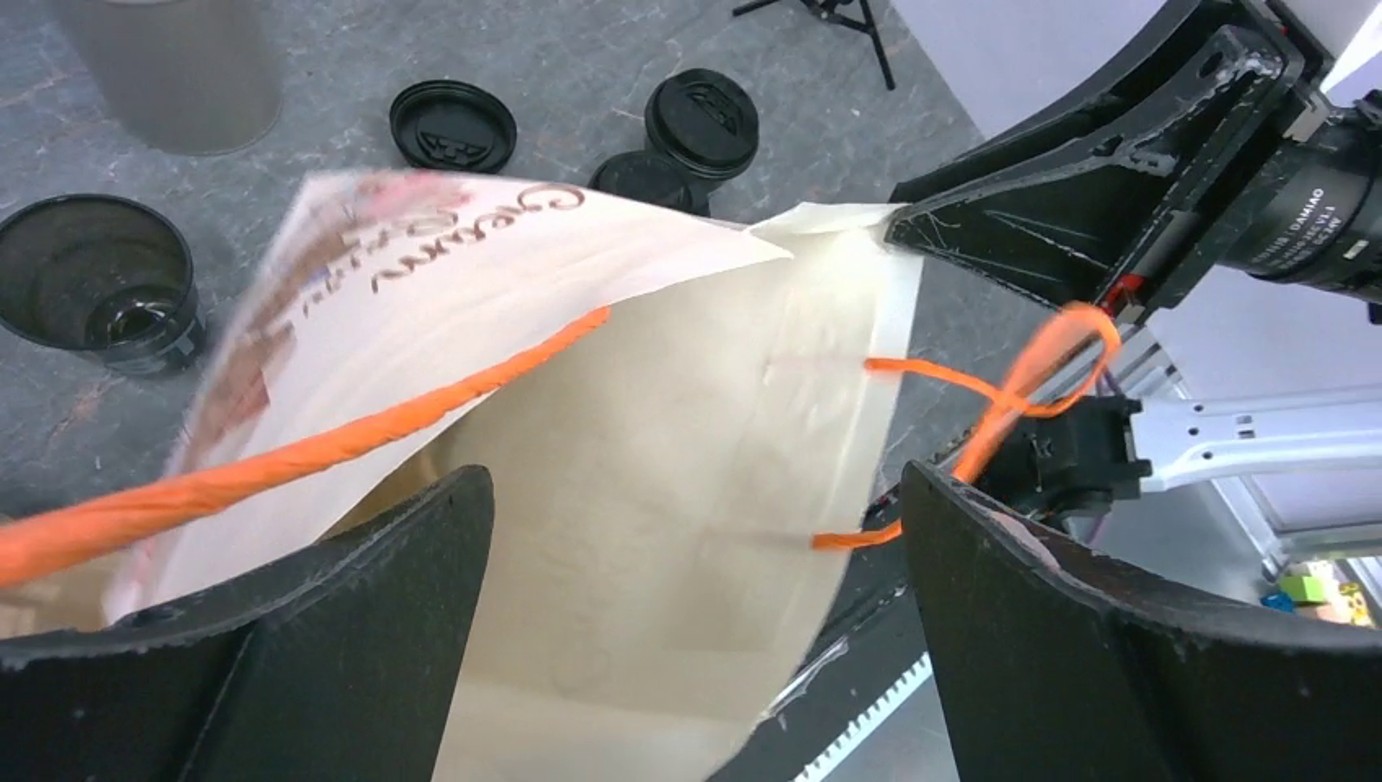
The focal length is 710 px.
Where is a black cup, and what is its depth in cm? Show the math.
Location: (698, 113)
Edges: (657, 89), (751, 160)
Apparent size = sqrt((751 - 657)^2 + (160 - 89)^2) = 118 px
Actual size: about 8.6 cm
Distance = focal length * actual size / apparent size = 710 * 8.6 / 118 = 51.7 cm
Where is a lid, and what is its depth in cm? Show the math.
Location: (453, 126)
Edges: (391, 121), (516, 130)
Apparent size = sqrt((516 - 391)^2 + (130 - 121)^2) = 125 px
Actual size: about 9.2 cm
Distance = focal length * actual size / apparent size = 710 * 9.2 / 125 = 52.3 cm
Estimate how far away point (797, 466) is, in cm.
23.4
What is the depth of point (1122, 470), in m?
0.50
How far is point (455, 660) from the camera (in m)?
0.12
